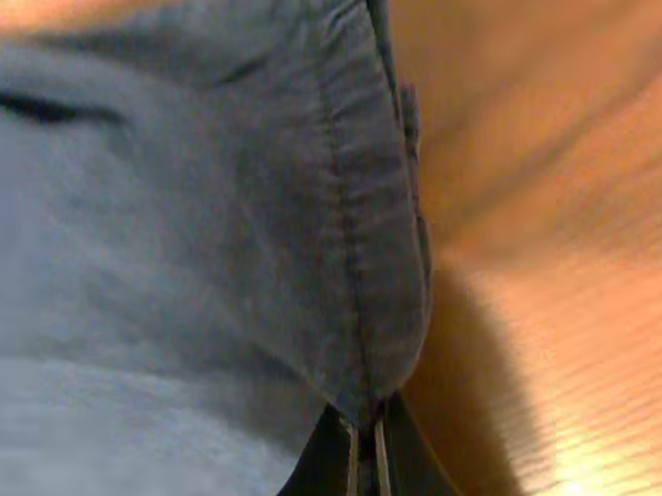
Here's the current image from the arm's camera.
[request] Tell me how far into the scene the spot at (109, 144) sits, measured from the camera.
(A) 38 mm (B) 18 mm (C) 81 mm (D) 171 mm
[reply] D
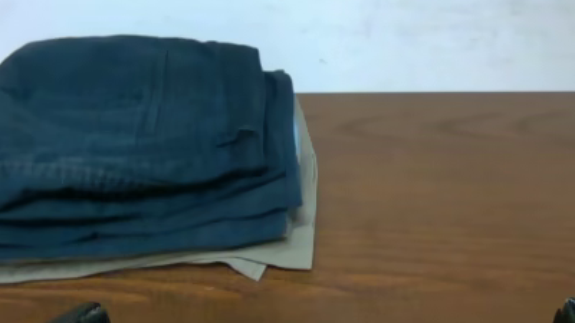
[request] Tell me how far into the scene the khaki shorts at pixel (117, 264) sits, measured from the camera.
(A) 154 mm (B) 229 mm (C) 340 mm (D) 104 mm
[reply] C
